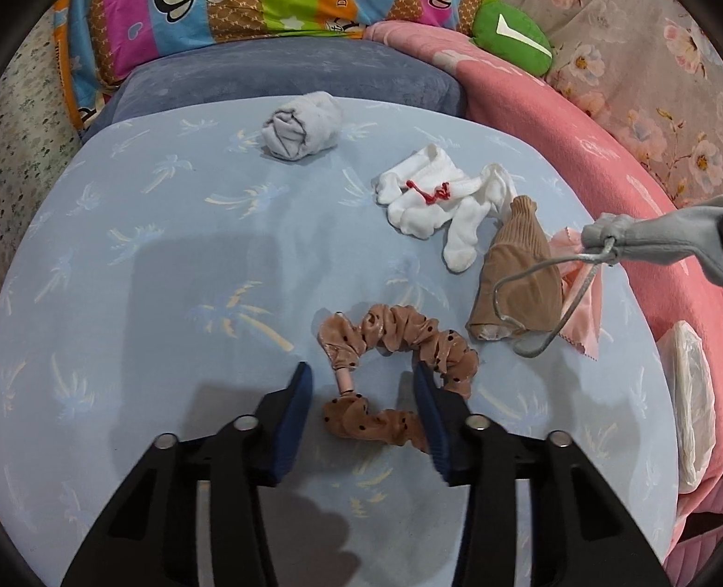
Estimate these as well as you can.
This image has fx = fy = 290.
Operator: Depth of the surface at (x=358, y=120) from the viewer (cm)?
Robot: 24.9
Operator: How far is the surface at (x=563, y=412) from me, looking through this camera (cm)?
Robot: 13.3
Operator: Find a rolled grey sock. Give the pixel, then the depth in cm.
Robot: (x=298, y=126), 17.2 cm
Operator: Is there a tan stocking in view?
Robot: yep
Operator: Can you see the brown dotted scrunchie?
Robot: yep
